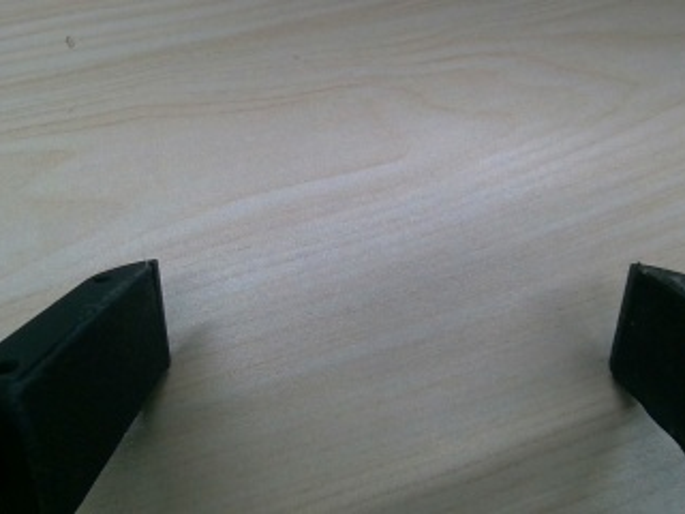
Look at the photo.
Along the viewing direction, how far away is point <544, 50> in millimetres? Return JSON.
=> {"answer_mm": 142}
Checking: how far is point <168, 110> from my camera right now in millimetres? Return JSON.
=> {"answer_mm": 132}
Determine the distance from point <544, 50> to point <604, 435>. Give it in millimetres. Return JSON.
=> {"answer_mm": 112}
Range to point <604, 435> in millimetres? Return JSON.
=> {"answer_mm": 93}
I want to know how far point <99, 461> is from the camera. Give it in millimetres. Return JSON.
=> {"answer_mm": 69}
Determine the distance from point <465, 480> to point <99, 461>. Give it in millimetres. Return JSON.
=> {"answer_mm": 65}
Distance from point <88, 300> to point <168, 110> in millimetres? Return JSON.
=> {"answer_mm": 78}
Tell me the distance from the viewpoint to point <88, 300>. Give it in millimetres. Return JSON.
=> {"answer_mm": 72}
